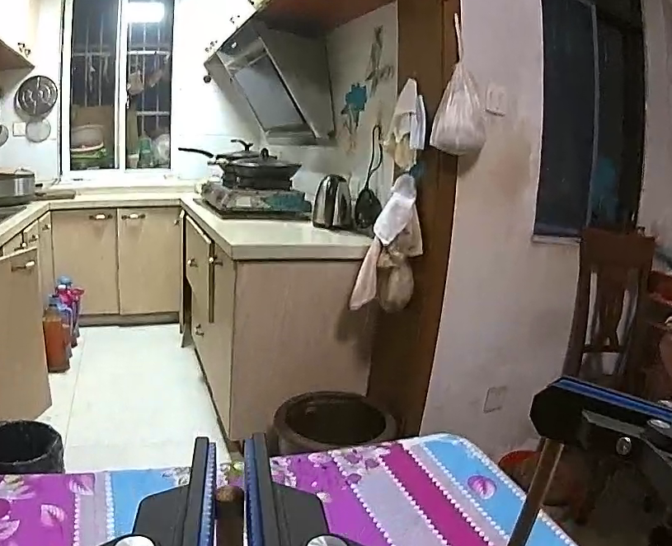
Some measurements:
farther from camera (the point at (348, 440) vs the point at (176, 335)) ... The point at (176, 335).
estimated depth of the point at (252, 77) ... 8 ft.
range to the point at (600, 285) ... 6 ft.
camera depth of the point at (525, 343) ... 6 ft.
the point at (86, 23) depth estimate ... 9 ft.
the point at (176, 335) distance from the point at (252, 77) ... 5 ft.
